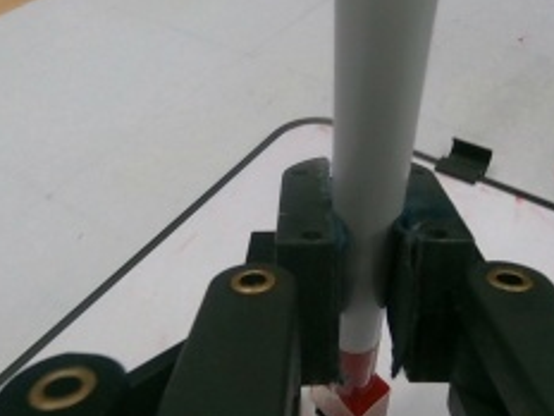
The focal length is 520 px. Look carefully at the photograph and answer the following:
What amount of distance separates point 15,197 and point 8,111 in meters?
0.063

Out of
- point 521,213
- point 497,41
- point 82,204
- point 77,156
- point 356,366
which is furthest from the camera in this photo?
point 497,41

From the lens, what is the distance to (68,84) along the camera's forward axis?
0.871ft

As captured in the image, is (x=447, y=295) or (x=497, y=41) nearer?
(x=447, y=295)

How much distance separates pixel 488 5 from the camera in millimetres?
291

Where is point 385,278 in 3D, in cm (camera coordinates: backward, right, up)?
(-9.0, 1.9, -1.3)

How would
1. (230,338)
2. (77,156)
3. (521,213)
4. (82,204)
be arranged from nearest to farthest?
(230,338)
(521,213)
(82,204)
(77,156)

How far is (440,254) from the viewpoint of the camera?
3.01 inches

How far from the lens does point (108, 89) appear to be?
0.259 m

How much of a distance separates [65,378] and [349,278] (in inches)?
1.90

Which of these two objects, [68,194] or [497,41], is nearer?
[68,194]

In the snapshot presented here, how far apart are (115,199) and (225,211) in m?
0.045

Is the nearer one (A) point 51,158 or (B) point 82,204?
(B) point 82,204

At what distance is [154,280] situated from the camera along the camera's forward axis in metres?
0.173

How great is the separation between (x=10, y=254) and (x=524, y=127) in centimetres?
20.5

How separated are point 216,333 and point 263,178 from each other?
14.0 cm

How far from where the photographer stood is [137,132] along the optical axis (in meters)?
0.233

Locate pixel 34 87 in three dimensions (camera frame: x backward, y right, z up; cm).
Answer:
(-26.7, -11.6, 5.8)

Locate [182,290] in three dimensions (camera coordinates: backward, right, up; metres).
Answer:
(-0.169, -0.030, -0.027)

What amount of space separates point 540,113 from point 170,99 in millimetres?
167

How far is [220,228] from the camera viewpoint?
0.186m

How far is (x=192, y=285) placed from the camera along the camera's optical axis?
169 mm

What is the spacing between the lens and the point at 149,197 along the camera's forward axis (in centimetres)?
20.4
